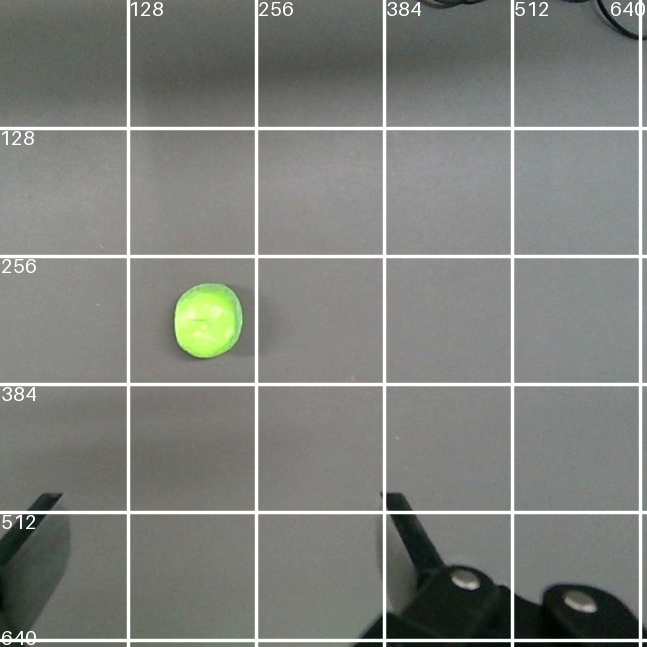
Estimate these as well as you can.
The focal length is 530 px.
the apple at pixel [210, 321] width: 7 centimetres.
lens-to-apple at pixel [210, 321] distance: 51 centimetres.
